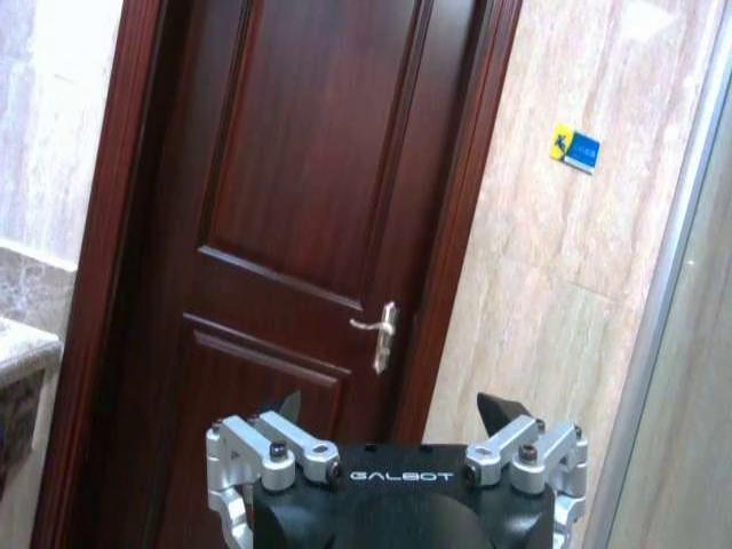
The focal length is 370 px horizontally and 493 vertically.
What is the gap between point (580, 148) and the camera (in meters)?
0.894

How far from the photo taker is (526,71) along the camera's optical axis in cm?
87.5

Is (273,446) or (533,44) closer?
(273,446)

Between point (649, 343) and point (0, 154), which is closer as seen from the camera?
point (0, 154)

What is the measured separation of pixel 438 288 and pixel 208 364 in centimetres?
57.3

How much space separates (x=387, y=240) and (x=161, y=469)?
703 millimetres

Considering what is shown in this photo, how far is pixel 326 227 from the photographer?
931 millimetres

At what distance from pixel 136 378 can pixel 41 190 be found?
0.360 meters

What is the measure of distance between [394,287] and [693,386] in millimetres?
710

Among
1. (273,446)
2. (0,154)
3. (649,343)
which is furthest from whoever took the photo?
(649,343)

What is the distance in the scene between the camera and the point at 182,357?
35.46 inches

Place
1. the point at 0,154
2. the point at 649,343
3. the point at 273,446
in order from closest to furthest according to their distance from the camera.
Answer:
the point at 273,446
the point at 0,154
the point at 649,343

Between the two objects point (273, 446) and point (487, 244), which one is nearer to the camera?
point (273, 446)

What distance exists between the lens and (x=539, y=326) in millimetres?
898

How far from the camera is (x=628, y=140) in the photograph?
2.974ft

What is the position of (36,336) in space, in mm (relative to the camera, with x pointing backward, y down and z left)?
(-745, 92, 675)

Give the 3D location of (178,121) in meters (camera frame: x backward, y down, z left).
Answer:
(-0.877, -0.275, 0.454)

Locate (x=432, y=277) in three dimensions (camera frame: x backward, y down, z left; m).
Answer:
(-0.859, 0.001, -0.144)

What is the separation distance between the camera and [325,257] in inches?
36.74

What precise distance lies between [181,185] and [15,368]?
1.336ft

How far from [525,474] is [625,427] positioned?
38.97 inches

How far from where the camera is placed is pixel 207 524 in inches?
36.58

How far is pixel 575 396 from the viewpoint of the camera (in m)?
0.912
